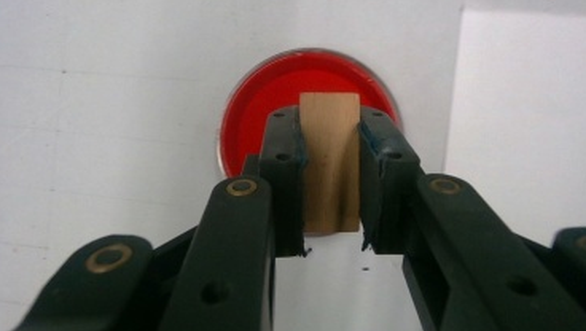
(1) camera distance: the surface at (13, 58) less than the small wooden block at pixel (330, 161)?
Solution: No
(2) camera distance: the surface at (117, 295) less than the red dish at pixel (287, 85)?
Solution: Yes
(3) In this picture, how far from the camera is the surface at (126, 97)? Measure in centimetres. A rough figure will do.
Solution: 17 cm
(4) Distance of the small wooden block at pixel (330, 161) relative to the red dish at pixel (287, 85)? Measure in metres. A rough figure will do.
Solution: 0.06 m
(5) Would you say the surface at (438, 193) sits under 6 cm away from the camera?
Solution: No
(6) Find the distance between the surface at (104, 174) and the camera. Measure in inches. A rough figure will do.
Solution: 7 in
